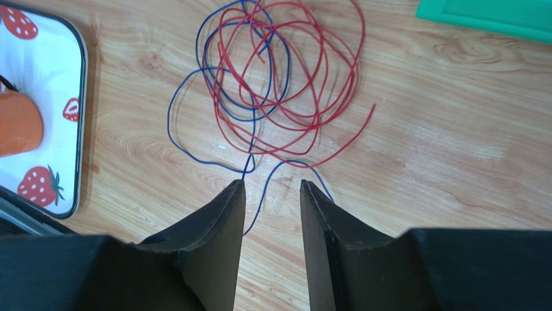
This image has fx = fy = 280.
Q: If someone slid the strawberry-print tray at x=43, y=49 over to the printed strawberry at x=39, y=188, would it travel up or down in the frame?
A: down
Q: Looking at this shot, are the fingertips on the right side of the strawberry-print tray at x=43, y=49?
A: yes
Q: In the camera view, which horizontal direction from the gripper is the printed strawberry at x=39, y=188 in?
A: left
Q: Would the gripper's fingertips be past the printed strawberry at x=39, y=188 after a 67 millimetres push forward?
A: no
